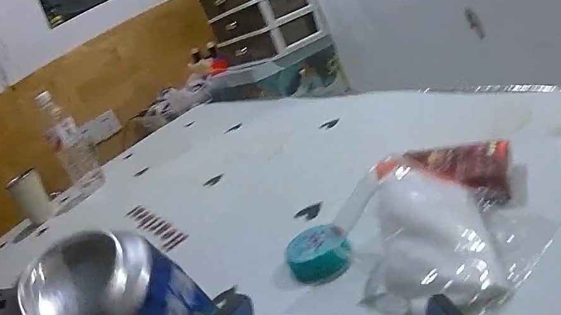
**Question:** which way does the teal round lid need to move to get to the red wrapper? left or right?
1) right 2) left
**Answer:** 1)

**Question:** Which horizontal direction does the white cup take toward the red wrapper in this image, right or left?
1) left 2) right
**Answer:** 2)

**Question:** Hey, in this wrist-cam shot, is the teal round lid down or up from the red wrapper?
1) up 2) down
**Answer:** 2)

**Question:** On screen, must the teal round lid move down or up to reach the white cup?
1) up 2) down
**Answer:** 1)

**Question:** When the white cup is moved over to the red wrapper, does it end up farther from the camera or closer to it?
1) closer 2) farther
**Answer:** 1)

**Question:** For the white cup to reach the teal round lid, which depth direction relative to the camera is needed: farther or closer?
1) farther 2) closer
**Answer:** 2)

